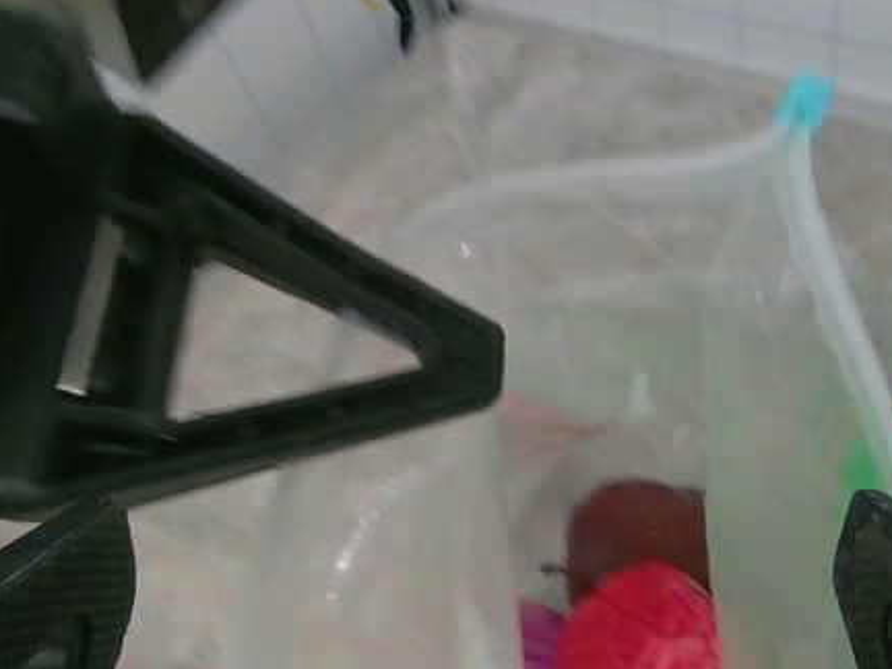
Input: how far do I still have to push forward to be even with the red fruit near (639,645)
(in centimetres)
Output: 13.2cm.
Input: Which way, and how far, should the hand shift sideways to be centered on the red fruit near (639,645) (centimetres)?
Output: Right 6.0cm.
